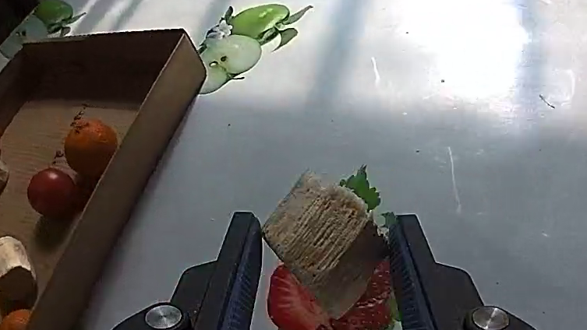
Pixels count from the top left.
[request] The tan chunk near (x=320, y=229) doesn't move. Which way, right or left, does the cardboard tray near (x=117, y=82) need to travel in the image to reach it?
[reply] Right
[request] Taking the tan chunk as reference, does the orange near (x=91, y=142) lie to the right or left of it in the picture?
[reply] Left
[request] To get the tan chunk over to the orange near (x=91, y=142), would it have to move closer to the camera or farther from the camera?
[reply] Farther
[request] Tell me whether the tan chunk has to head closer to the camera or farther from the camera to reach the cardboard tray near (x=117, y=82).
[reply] Farther
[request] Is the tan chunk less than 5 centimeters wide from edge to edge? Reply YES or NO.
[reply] YES
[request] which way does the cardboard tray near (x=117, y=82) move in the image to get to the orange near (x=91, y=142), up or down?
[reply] Down
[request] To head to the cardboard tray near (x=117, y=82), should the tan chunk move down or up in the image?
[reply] Up
